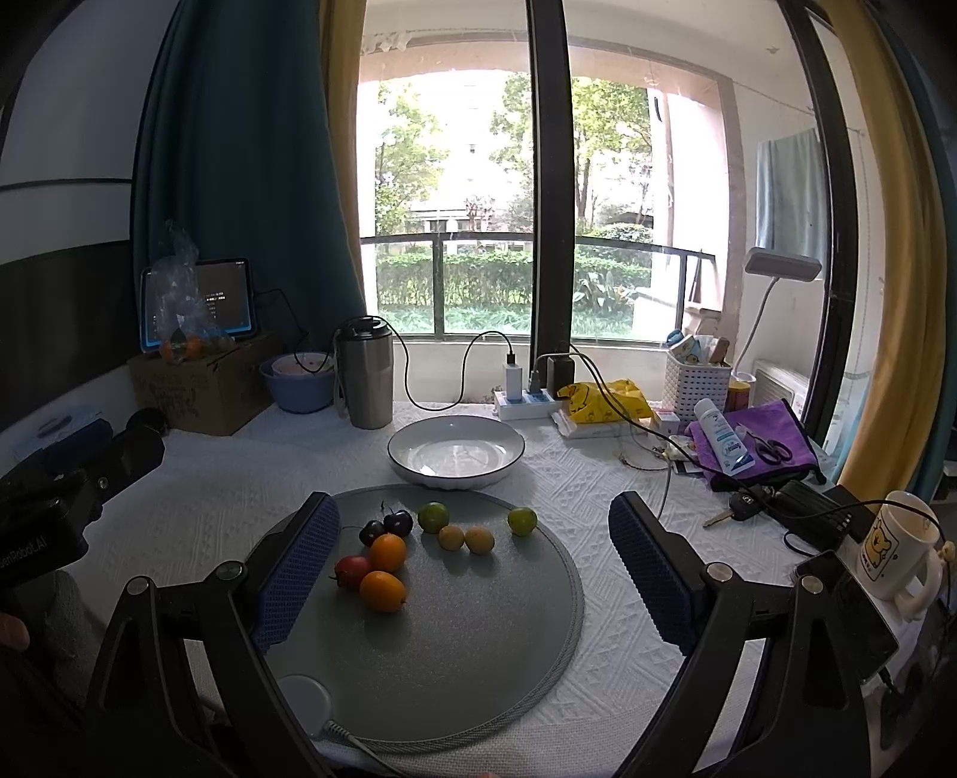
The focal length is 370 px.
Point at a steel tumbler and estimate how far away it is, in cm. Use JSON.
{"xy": [365, 373], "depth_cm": 54.8}
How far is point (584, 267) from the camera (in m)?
2.016
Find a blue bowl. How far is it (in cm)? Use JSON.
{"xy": [297, 380], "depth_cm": 57.4}
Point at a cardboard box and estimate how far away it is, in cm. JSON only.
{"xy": [204, 383], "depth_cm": 47.6}
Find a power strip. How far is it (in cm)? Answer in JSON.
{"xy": [526, 401], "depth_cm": 62.3}
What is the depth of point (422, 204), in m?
1.896
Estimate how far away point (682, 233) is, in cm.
183.7
